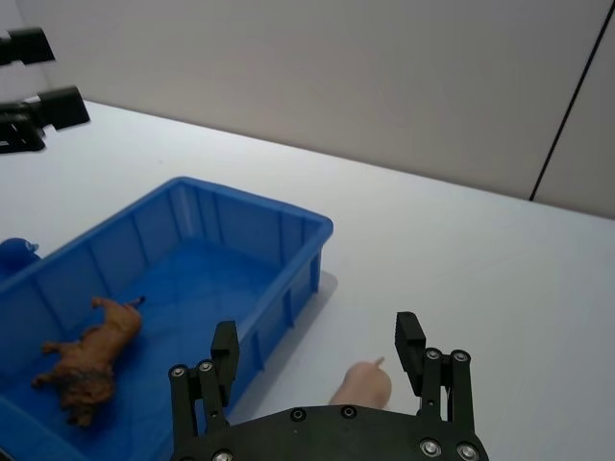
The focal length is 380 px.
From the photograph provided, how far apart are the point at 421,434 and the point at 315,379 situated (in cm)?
19.0

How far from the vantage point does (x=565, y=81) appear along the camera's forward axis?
0.406 metres

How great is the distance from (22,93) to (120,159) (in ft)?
1.303

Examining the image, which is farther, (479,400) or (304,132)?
(304,132)

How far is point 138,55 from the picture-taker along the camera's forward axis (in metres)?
0.659

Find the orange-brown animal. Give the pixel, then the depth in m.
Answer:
(91, 351), 0.262 m

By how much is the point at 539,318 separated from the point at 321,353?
19.8 centimetres

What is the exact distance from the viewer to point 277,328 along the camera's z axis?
293mm

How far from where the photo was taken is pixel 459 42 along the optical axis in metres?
0.434

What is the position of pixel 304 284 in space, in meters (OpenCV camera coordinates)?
(-0.001, 0.046, 0.322)

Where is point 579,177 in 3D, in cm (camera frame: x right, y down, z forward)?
(32.8, -6.4, 44.8)

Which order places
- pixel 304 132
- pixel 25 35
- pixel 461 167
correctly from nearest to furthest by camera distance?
1. pixel 25 35
2. pixel 461 167
3. pixel 304 132

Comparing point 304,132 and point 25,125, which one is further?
point 304,132

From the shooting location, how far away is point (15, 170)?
0.547 m

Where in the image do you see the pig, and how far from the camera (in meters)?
[364, 385], 0.226 meters

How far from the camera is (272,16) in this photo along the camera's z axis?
0.519 metres

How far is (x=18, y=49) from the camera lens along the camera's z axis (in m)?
0.227

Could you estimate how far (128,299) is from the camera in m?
0.339

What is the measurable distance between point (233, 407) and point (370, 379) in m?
0.101
